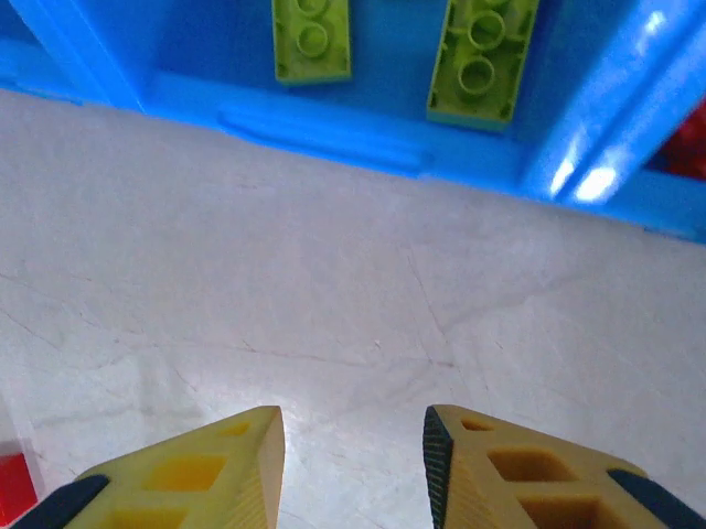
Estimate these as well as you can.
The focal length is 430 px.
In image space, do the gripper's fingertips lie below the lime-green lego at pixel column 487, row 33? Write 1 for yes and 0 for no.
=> 1.
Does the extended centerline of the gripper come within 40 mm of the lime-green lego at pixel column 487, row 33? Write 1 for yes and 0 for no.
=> 0
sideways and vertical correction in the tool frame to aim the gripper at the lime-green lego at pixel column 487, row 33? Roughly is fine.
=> 2 in right / 3 in up.
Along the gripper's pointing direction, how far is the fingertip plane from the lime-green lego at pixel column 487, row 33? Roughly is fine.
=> Roughly 5 in.
